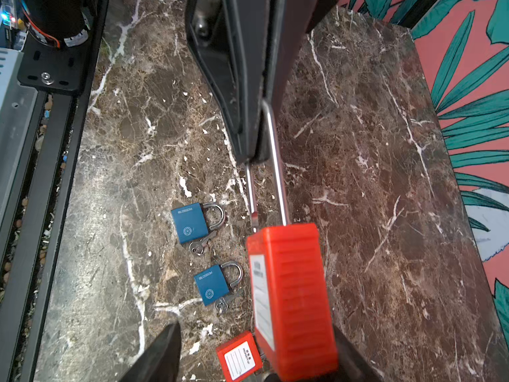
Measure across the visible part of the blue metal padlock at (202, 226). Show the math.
Actual size ≈ 6.4 cm
Opposite edges: (177, 235), (224, 220)
Size in pixels = √((224 − 177)² + (235 − 220)²) = 49 px
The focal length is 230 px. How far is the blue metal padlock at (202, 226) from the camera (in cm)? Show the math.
Depth = focal length × actual size / size in pixels = 230 × 6.4 / 49 = 30.0 cm
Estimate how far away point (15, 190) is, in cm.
26.6
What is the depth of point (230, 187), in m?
0.343
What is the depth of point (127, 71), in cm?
34.9
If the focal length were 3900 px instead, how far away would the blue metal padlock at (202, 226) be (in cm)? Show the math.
Depth = focal length × actual size / size in pixels = 3900 × 6.4 / 49 = 509.4 cm
